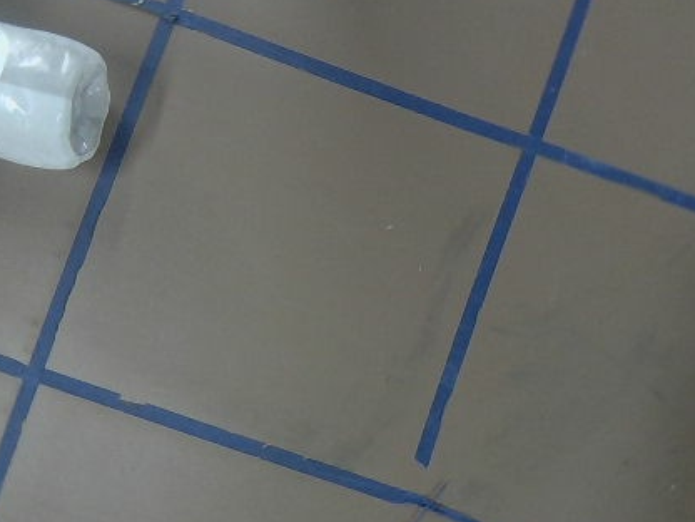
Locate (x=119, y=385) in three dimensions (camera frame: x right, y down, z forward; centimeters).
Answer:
(-14.1, 7.7, 48.7)

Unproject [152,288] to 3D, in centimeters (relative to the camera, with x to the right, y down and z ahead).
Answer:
(-12.1, 1.7, 49.1)

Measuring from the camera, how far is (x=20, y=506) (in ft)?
1.583

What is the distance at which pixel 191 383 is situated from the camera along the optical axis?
486 mm

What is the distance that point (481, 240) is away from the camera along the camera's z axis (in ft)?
1.605

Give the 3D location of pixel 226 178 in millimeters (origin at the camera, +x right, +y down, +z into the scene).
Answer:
(-75, -51, 495)

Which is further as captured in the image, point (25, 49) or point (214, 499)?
point (214, 499)

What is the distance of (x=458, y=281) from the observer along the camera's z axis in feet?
1.599

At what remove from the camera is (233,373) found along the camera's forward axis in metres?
0.486

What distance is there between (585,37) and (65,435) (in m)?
0.412

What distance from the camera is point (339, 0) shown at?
0.501 m

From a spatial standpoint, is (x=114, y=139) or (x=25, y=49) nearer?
(x=25, y=49)

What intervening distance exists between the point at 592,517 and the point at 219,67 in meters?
0.368

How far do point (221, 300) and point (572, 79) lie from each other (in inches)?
10.36

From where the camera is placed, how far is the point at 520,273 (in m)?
0.487

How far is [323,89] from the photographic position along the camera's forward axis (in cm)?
49.7

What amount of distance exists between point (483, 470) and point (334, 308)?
0.455 ft

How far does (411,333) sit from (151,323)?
16.2 centimetres

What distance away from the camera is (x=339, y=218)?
0.491m

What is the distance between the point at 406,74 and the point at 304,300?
0.157 m

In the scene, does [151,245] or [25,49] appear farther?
[151,245]
